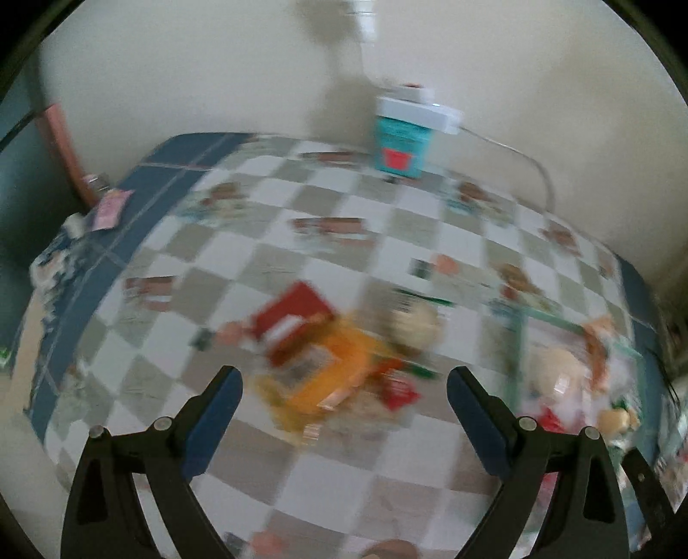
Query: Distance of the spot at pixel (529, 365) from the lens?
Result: 21.9 cm
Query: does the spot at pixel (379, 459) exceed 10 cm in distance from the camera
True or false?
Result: true
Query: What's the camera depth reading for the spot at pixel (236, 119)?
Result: 43.5 cm
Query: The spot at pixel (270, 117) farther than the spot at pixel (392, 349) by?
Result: 18.6 cm
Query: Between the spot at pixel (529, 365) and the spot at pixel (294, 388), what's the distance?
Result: 23.3 cm
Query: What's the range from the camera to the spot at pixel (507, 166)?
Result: 34.7 cm
